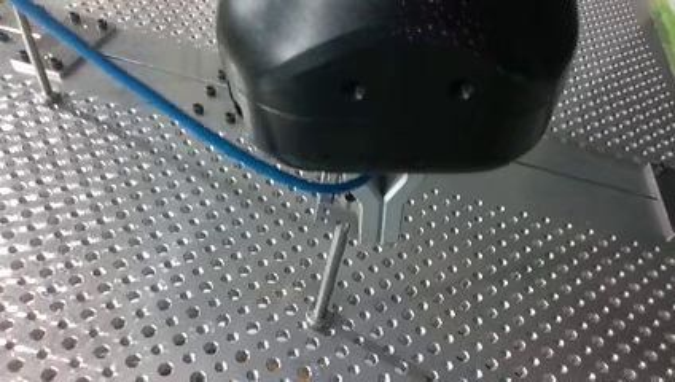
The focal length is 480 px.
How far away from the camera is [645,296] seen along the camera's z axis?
387 millimetres

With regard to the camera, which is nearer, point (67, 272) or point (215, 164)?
point (67, 272)

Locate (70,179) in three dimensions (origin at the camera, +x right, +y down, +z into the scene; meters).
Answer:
(-0.208, -0.021, 0.371)

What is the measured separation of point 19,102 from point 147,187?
15.6cm

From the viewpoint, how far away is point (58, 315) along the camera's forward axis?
0.974 feet

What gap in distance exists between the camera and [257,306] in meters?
0.321

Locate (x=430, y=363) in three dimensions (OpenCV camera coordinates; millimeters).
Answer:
(57, 103, 316)

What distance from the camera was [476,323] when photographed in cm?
34.3

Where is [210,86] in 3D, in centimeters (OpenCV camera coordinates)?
(-12.8, -11.6, 47.2)

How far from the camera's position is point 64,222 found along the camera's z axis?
34.2 centimetres

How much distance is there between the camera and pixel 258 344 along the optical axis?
30.8 centimetres

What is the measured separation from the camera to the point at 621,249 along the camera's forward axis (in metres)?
0.420

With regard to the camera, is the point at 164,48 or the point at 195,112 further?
the point at 164,48

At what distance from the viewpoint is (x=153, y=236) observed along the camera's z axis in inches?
13.75

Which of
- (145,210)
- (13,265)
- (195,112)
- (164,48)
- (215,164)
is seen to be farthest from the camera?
(164,48)

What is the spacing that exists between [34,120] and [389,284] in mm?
328

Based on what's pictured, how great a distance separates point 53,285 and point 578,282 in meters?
0.382

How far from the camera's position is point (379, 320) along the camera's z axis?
13.01 inches

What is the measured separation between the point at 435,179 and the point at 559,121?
0.621 feet

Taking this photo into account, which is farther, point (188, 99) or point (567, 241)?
point (188, 99)

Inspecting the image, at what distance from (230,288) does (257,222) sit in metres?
0.062

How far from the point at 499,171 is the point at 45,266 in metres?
0.381

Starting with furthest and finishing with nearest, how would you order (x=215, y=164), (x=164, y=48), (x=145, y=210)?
(x=164, y=48) > (x=215, y=164) > (x=145, y=210)
